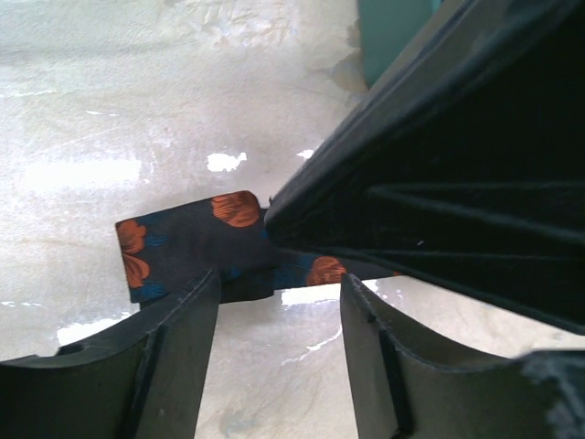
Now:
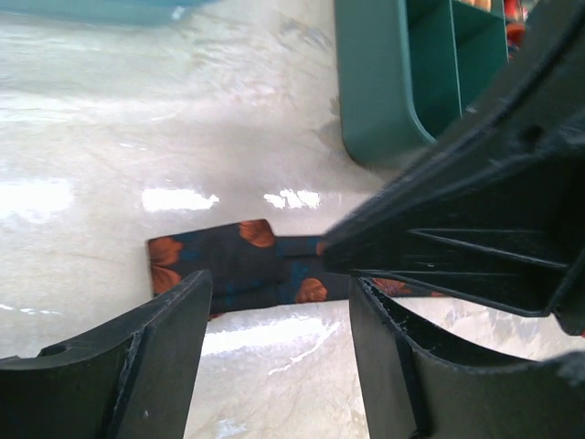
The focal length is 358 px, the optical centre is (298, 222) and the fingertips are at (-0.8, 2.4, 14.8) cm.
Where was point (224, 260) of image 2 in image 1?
[198, 245]
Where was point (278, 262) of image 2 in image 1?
[266, 244]
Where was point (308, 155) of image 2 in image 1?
[319, 103]
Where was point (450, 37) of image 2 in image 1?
out of view
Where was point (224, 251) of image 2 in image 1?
[196, 235]
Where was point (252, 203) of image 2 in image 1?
[251, 169]
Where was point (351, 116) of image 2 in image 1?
[374, 44]
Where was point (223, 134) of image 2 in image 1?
[209, 88]
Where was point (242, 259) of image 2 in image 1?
[218, 243]
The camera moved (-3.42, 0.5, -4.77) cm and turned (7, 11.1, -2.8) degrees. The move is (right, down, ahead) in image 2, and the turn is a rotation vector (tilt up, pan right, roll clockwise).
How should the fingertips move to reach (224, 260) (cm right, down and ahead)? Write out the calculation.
Match in image 1: (198, 245)
Lens distortion: small
Without the rotation = (198, 245) rotated by (-7, -11.1, 2.8) degrees = (113, 286)
Shift in x = 113 - 224 = -111 px
Pixels from centre = 113 - 298 = -185 px
Depth = (focal length * move right - pixels from centre * move ahead) / shift = (358 * (-3.42) - (-185) * (-4.77)) / (-111) = (-1224.36 - 882.45) / (-111) = -2106.81 / (-111) = 19.0 cm
Right of the camera = (x - centre x) * depth / focal length = (224 - 298) * 19.0 / 358 = -3.9 cm
Down from the camera = (y - centre y) * depth / focal length = (260 - 222) * 19.0 / 358 = 2.0 cm
Offset = (right, down, depth) - fingertips = (-3.9, 2.0, 19.0) - (-0.8, 2.4, 14.8) = (-3.1, -0.4, 4.2) cm
Would the fingertips close on that exact spot? no
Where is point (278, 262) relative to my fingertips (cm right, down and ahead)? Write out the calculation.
Match in image 1: (266, 244)
Lens distortion: small
Without the rotation = (266, 244) rotated by (-7, -11.1, 2.8) degrees = (191, 287)
Shift in x = 191 - 278 = -87 px
Pixels from centre = 191 - 298 = -107 px
Depth = (focal length * move right - pixels from centre * move ahead) / shift = (358 * (-3.42) - (-107) * (-4.77)) / (-87) = (-1224.36 - 510.39) / (-87) = -1734.75 / (-87) = 19.9 cm
Right of the camera = (x - centre x) * depth / focal length = (278 - 298) * 19.9 / 358 = -1.1 cm
Down from the camera = (y - centre y) * depth / focal length = (262 - 222) * 19.9 / 358 = 2.2 cm
Offset = (right, down, depth) - fingertips = (-1.1, 2.2, 19.9) - (-0.8, 2.4, 14.8) = (-0.3, -0.2, 5.1) cm
Would the fingertips close on that exact spot? no
